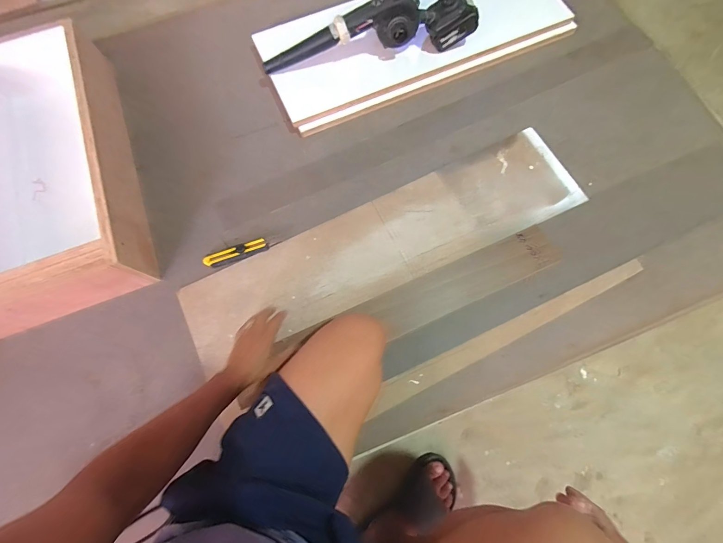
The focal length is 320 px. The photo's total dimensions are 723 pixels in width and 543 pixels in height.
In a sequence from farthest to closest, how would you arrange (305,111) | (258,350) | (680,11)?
(680,11) → (305,111) → (258,350)

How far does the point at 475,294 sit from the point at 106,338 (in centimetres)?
75.2

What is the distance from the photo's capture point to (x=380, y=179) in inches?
29.97

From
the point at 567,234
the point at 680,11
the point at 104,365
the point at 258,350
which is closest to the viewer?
the point at 258,350

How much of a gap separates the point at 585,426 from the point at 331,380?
0.60 m

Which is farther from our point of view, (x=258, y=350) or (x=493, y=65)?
(x=493, y=65)

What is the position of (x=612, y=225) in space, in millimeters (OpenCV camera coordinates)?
(558, -102, 717)

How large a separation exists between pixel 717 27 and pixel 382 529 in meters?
1.68

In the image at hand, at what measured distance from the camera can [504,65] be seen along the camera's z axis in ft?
2.75

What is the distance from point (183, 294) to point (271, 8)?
0.83 m

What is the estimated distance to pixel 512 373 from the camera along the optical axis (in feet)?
2.10

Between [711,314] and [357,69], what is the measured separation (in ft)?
3.36

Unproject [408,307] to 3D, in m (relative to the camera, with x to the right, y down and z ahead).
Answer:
(0.095, 0.073, 0.655)

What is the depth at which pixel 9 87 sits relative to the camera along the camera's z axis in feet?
2.56

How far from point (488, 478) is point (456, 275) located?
1.422ft

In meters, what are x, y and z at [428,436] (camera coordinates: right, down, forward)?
(0.147, 0.360, 0.704)

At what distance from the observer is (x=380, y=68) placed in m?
0.81

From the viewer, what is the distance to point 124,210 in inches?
26.03

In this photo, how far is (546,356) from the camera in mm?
636

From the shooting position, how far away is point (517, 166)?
2.511ft

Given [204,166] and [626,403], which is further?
[204,166]

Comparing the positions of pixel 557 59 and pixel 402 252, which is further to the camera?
pixel 557 59

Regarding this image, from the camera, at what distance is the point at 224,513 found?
0.41m
